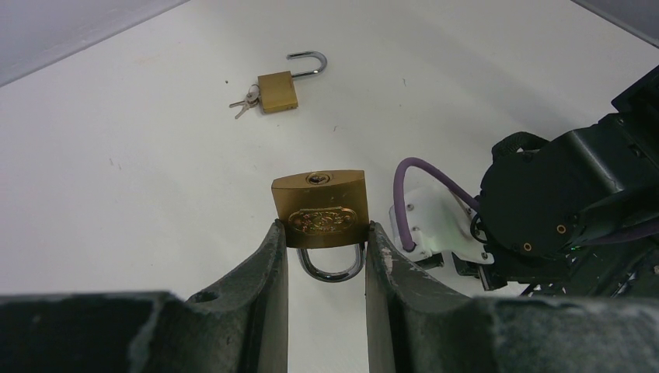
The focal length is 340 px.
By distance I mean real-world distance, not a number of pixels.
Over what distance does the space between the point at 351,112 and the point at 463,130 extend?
0.525ft

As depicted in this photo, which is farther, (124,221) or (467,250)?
(124,221)

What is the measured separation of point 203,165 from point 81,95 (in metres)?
0.24

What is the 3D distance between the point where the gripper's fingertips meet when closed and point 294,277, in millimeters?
252

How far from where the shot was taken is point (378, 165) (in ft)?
1.47

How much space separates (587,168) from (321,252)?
28.6 centimetres

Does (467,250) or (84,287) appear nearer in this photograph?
(467,250)

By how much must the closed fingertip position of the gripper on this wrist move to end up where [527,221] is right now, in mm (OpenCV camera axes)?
(106, 0, 32)

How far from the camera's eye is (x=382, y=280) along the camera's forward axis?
0.306ft

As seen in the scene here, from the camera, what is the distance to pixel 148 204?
0.43 metres

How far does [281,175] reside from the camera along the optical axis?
44.3cm

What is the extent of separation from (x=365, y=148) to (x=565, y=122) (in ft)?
0.95

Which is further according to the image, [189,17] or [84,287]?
[189,17]

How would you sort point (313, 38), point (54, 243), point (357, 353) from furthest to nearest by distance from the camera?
point (313, 38)
point (54, 243)
point (357, 353)

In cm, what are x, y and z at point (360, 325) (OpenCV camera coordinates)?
(2.8, 14.8, 36.0)

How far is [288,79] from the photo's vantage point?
0.50 m

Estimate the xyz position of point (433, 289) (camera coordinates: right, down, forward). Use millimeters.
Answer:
(23, 24, 79)

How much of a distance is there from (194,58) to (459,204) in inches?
18.89

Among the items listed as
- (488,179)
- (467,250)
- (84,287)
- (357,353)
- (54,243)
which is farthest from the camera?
(54,243)

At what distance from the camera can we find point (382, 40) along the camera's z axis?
55.4 centimetres

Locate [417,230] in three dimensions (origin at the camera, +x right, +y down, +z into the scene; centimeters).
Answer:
(6.2, 3.2, 25.0)

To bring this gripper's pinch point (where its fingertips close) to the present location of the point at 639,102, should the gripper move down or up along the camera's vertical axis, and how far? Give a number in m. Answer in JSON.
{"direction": "up", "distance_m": 0.065}

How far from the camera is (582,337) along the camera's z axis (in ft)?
0.10

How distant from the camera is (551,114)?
0.48 metres

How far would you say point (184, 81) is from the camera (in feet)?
1.70

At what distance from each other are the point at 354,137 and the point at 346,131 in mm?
14

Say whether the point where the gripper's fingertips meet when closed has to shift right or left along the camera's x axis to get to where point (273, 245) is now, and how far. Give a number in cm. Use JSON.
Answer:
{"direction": "left", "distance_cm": 1.9}
